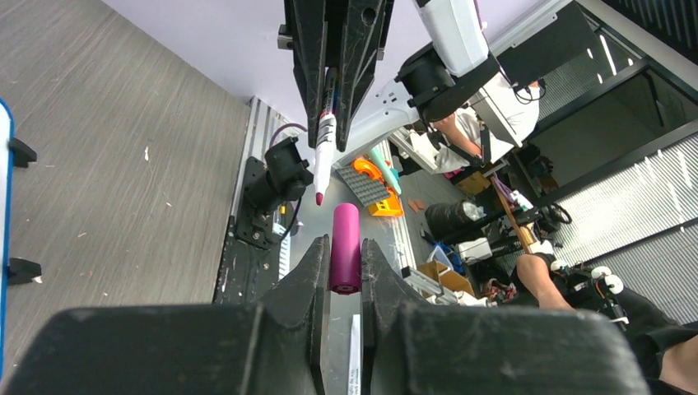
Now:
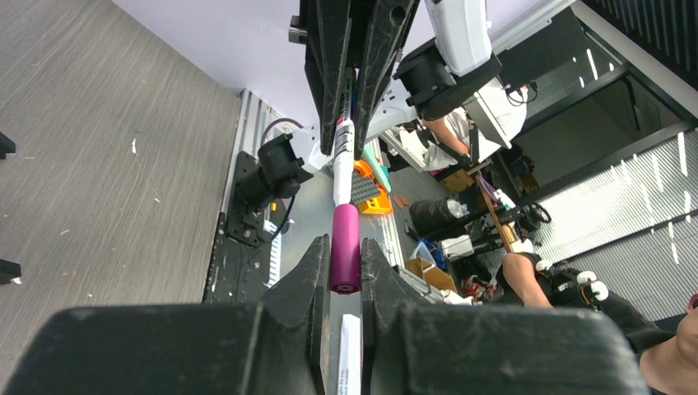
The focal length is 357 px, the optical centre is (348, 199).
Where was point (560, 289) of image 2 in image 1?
[576, 288]
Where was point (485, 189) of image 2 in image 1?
[501, 191]
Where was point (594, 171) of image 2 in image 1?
[616, 169]
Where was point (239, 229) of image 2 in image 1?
[249, 231]
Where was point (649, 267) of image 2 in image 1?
[678, 267]
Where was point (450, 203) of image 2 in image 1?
[466, 206]
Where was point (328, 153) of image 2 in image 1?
[314, 146]
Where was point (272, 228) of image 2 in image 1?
[281, 230]
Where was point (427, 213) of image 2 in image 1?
[443, 216]
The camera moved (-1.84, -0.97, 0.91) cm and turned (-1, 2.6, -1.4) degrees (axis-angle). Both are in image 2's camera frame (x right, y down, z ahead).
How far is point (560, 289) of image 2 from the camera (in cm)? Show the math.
In image 1: (576, 288)
Lens distortion: small
With the camera's turn undone = (576, 288) rotated by (1, -2.6, 1.4) degrees = (551, 284)
Shift in x = 551 - 560 = -9 px, too small to triangulate
Depth ≈ 92.0 cm
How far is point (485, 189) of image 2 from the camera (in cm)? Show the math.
In image 1: (501, 191)
Lens distortion: small
With the camera's turn undone = (501, 191) rotated by (1, -2.6, 1.4) degrees = (482, 188)
Shift in x = 482 - 485 = -3 px, too small to triangulate
Depth ≈ 315.2 cm
